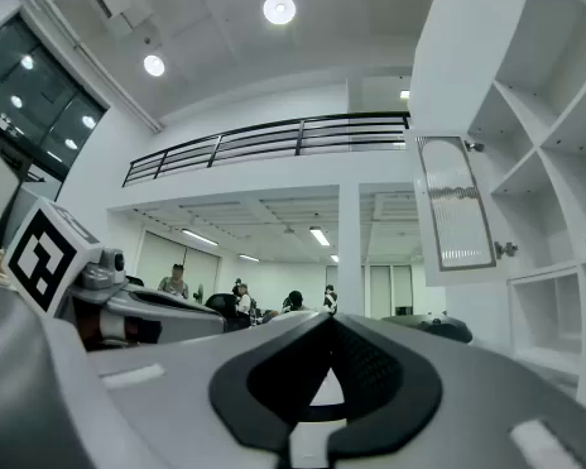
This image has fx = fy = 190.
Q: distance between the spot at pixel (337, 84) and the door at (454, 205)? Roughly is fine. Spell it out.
three hundred fifty-nine centimetres
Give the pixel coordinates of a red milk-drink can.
not in the image
